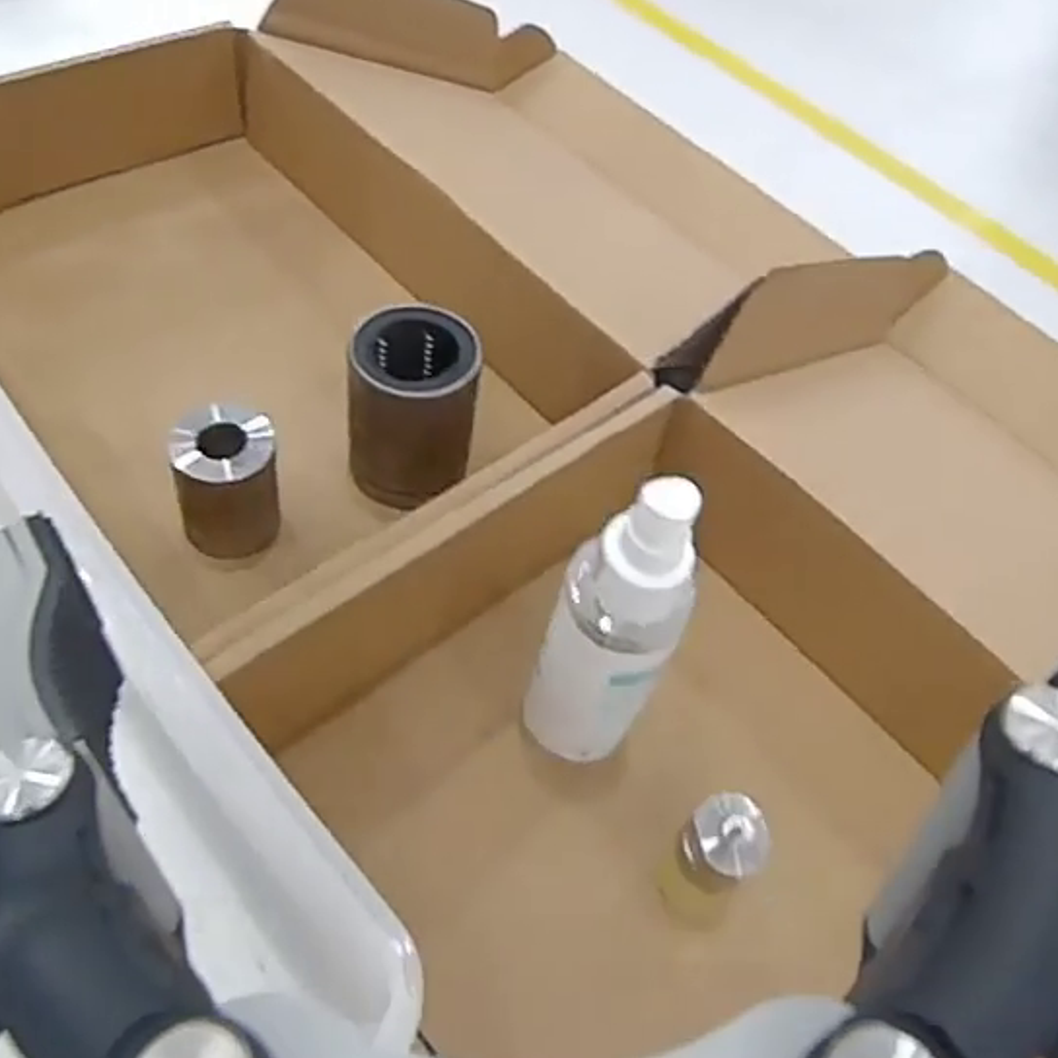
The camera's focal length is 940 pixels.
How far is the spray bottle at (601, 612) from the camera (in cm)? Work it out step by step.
True size ≈ 3.9 cm
Edges: (556, 597), (682, 639)
Size in the image = √((682 − 556)² + (639 − 597)²) = 133 px
Distance = focal length × true size ÷ size in the image = 940 × 3.9 ÷ 133 = 27.6 cm
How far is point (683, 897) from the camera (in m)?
0.309
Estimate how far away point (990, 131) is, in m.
2.083
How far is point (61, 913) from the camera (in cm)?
7.3
